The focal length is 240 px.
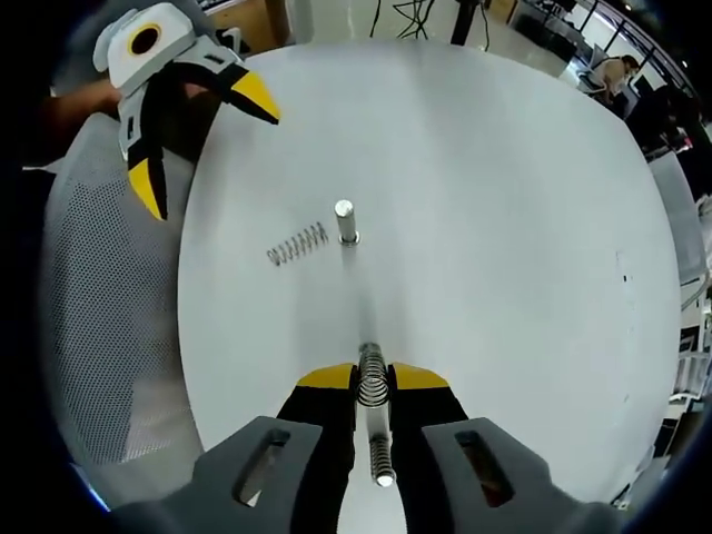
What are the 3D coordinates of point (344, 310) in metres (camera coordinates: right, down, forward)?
(-0.017, 0.038, 0.182)

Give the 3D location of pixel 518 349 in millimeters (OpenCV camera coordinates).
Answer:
(141, 81, 173)

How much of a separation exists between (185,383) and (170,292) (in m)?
0.098

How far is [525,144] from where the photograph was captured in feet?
0.753

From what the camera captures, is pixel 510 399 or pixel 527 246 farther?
pixel 527 246

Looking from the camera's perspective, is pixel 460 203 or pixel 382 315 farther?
pixel 460 203

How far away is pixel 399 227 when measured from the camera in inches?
7.81

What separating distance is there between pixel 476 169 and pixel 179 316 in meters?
0.341

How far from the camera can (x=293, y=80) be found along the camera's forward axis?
0.253 m

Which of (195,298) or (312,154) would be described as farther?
(312,154)

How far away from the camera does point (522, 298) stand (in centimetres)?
18.4

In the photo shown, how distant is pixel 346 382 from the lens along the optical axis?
0.296 feet

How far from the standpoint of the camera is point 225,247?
0.194 m

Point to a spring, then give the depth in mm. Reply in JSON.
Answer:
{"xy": [374, 386], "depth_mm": 107}

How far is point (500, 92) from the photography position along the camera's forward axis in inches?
10.09

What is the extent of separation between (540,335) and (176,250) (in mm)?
389

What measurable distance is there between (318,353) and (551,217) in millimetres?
279

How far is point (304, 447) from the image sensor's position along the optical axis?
0.047m
